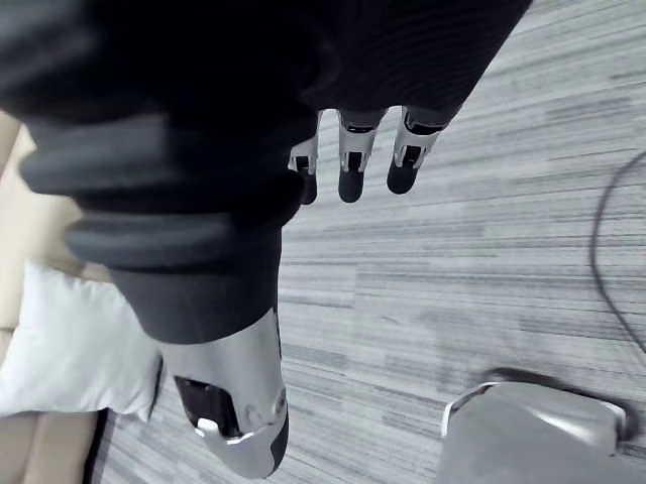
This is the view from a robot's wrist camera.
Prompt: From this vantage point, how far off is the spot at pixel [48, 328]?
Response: The distance from the camera to the spot at pixel [48, 328] is 0.835 meters.

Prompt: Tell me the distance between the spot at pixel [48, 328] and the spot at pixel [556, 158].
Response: The actual distance between the spot at pixel [48, 328] and the spot at pixel [556, 158] is close to 1.279 meters.

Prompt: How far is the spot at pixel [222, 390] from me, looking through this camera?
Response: The distance from the camera to the spot at pixel [222, 390] is 0.068 meters.

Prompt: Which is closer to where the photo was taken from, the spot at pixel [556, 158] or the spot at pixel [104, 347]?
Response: The nearer to the camera, of the spot at pixel [556, 158] and the spot at pixel [104, 347], is the spot at pixel [556, 158].

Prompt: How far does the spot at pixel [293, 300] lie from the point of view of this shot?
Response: Relative to the camera, the spot at pixel [293, 300] sits at a depth of 0.817 meters.

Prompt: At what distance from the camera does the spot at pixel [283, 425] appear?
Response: In camera coordinates, the spot at pixel [283, 425] has a depth of 0.086 meters.

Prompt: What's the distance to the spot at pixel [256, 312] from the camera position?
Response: Along the camera's viewing axis, the spot at pixel [256, 312] is 0.065 meters out.

